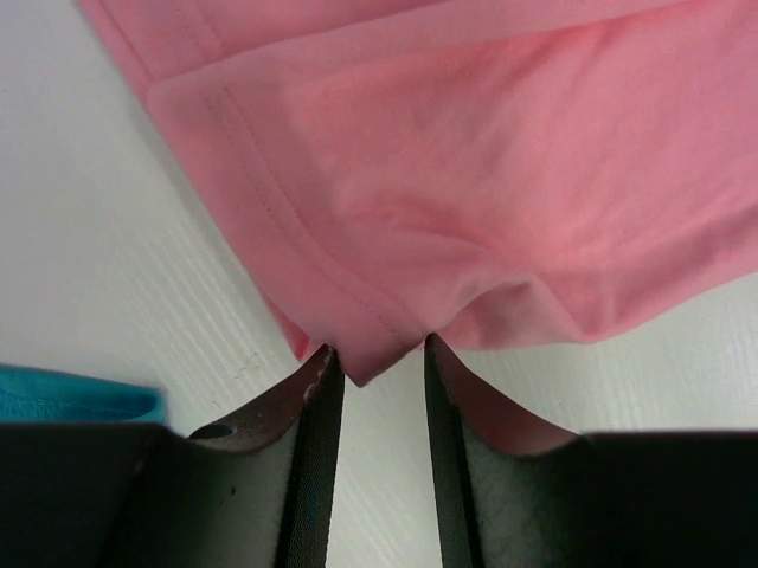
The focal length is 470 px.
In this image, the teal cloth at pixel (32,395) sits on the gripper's left.
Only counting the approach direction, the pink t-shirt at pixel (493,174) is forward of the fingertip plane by 4.2 cm.
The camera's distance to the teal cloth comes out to 16.7 cm.
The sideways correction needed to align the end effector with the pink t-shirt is 3.6 cm right.
